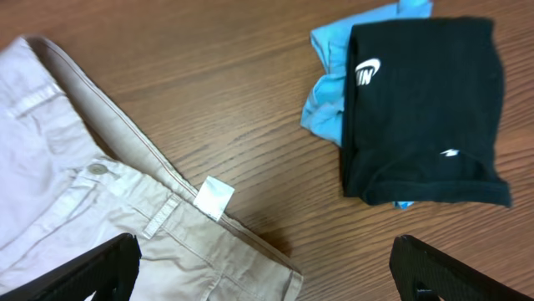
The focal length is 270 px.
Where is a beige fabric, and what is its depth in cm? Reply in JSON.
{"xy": [78, 196], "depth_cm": 31.0}
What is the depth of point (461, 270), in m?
0.066
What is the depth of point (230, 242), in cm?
31.8
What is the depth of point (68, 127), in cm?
30.0
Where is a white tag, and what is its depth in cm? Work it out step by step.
Pixel: (214, 196)
Endpoints: (204, 213), (221, 182)
Size in the image = √((221 − 204)² + (213 − 182)²) = 35 px
True size ≈ 4.2 cm
Depth = focal length × true size ÷ size in the image = 270 × 4.2 ÷ 35 = 32.4 cm
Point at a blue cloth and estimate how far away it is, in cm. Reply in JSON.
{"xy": [321, 119], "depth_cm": 31.3}
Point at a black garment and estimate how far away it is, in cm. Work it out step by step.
Pixel: (423, 107)
Endpoints: (421, 20), (427, 200)
Size in the image = √((427 − 421)² + (200 − 20)²) = 180 px
True size ≈ 18.3 cm
Depth = focal length × true size ÷ size in the image = 270 × 18.3 ÷ 180 = 27.4 cm
